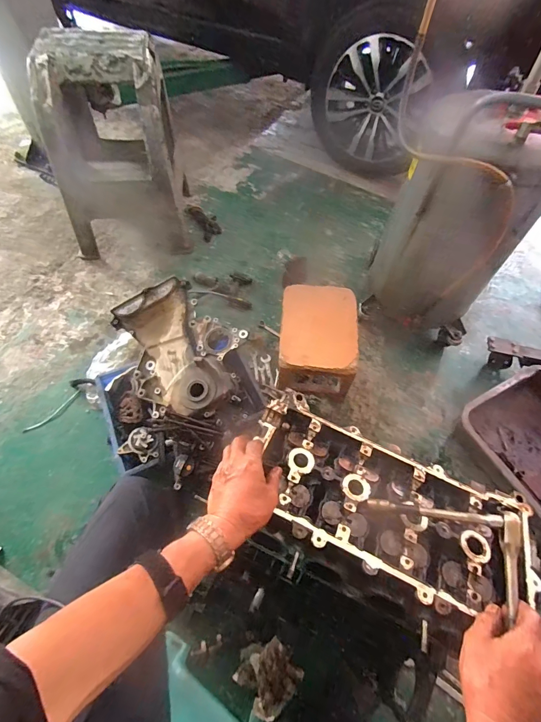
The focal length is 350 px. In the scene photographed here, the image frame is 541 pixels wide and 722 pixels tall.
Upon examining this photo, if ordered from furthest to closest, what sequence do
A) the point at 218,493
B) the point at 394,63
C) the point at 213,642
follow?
the point at 394,63 > the point at 213,642 > the point at 218,493

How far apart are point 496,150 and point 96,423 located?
1.27m

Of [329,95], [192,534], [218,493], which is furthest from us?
[329,95]

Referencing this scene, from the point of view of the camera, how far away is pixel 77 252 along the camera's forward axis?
1372mm

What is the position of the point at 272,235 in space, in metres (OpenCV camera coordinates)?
(0.007, -0.549, 1.539)

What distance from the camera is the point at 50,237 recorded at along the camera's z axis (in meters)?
1.43

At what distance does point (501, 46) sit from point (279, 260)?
1.11 meters

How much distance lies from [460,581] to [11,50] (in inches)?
78.27

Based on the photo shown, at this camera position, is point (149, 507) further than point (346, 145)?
No

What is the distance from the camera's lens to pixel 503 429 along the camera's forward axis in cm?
109.7

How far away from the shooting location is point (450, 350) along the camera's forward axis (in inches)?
43.04

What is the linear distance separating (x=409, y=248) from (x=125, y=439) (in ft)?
3.15

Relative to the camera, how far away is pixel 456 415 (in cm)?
106.3

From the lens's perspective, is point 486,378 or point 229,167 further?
point 229,167

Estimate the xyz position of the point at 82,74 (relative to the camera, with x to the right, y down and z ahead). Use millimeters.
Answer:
(-557, -848, 1041)

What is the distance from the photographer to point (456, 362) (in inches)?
43.10

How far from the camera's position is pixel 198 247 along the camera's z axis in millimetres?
1385

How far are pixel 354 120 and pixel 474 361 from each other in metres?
1.22

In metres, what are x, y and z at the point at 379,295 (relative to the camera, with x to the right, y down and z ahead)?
(0.357, -0.213, 1.151)

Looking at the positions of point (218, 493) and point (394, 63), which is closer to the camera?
point (218, 493)

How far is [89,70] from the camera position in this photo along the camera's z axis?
41.69 inches

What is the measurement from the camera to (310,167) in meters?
1.70

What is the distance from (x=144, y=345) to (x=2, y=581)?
0.62 meters
